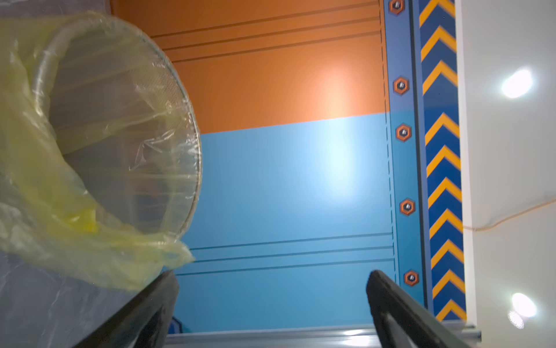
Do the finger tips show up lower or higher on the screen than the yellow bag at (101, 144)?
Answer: In the photo, the finger tips appear lower than the yellow bag at (101, 144).
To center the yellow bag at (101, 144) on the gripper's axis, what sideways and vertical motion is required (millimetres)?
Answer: Move the gripper 294 mm left and 24 mm down.
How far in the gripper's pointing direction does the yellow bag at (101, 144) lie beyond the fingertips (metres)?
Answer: That'd be 0.250 m.
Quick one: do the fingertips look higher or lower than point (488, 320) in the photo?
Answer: The fingertips are higher in the photo.
